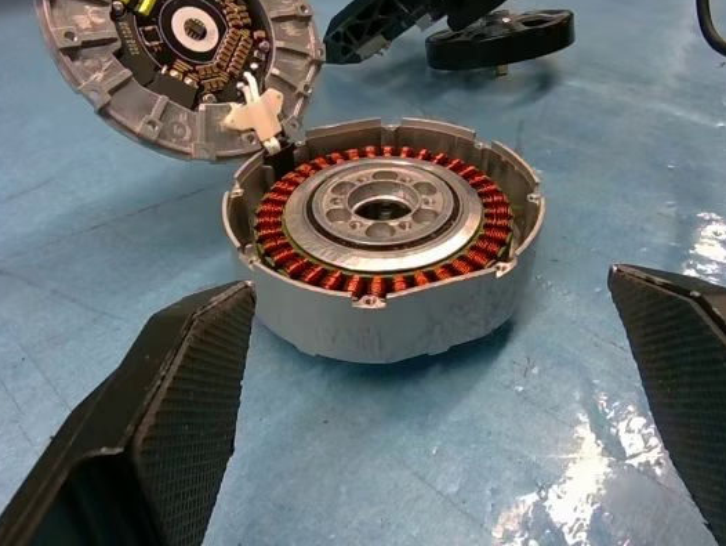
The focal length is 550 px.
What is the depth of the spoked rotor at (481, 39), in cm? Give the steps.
Real size ≈ 7.8 cm
Opposite edges: (425, 43), (574, 35)
Size in the image = √((574 − 425)² + (43 − 35)²) = 149 px
Distance = focal length × real size / size in the image = 550 × 7.8 / 149 = 28.8 cm
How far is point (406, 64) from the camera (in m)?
0.317
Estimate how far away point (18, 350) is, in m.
0.155
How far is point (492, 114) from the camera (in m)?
0.269
